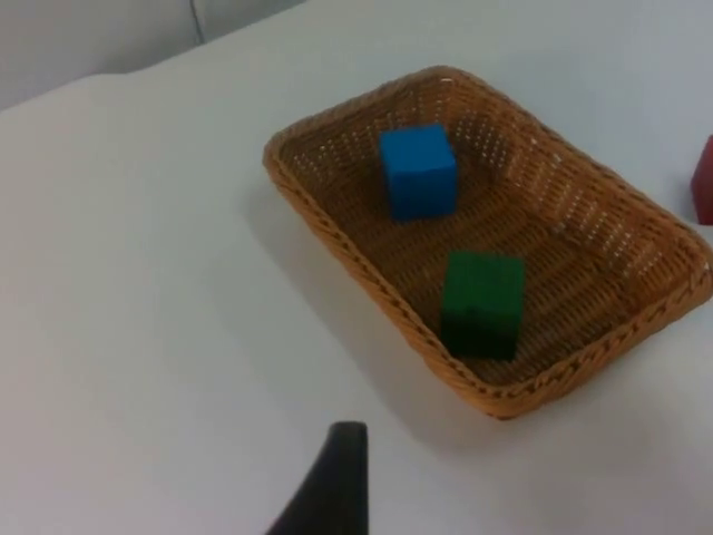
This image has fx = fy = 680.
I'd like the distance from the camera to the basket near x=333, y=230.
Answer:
46.3 cm.
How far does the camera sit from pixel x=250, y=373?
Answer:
46.6 cm.
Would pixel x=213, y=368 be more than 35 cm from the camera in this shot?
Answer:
Yep.
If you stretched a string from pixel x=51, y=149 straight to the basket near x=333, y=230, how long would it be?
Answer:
33.0 cm.
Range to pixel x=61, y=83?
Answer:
70.2 cm.
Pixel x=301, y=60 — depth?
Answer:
71.1 cm.
